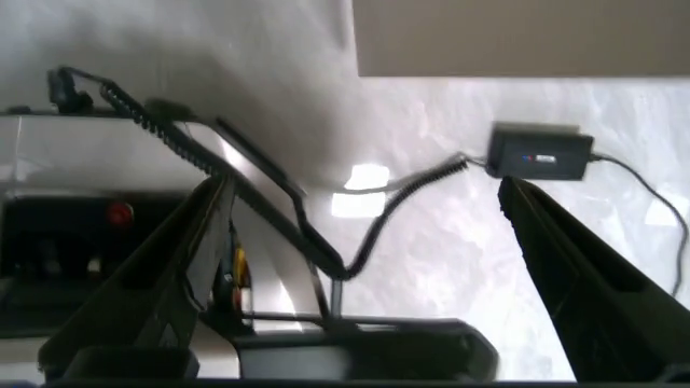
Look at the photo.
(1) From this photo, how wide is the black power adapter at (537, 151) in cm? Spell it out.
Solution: Twelve centimetres
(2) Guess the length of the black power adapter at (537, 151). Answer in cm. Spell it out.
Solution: Twenty-one centimetres
